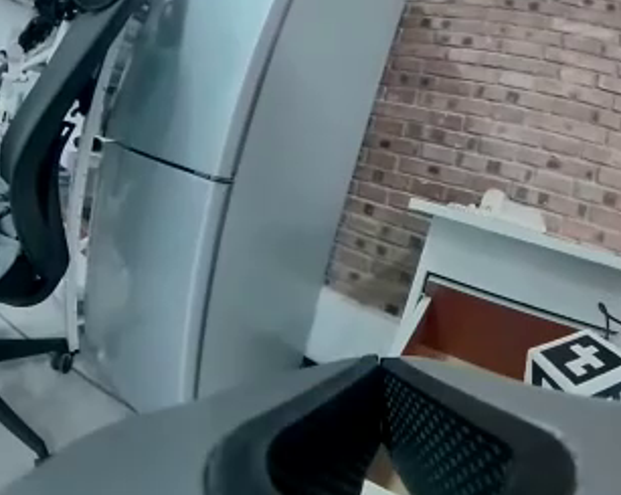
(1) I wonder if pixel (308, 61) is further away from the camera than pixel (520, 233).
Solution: Yes.
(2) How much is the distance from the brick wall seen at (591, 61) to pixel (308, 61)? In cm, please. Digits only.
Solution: 84.8
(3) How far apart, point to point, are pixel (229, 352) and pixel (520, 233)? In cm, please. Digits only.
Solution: 67.4
